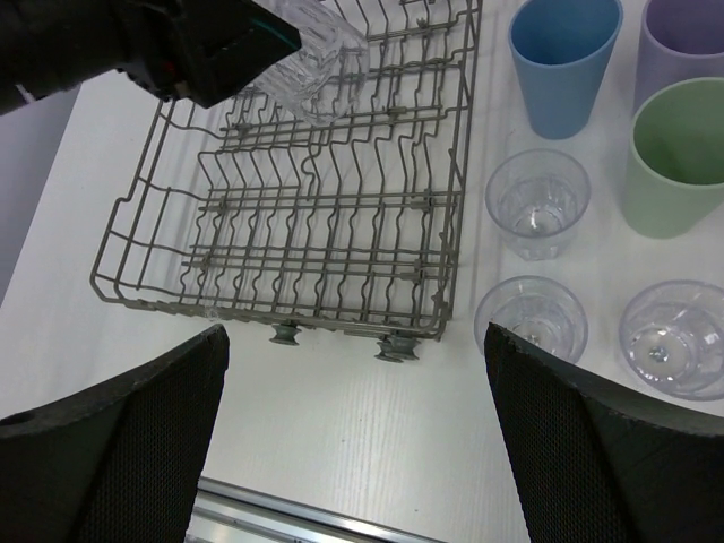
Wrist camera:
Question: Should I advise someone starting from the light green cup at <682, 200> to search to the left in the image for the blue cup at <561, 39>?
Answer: yes

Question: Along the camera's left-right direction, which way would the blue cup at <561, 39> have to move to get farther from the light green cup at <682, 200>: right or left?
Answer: left

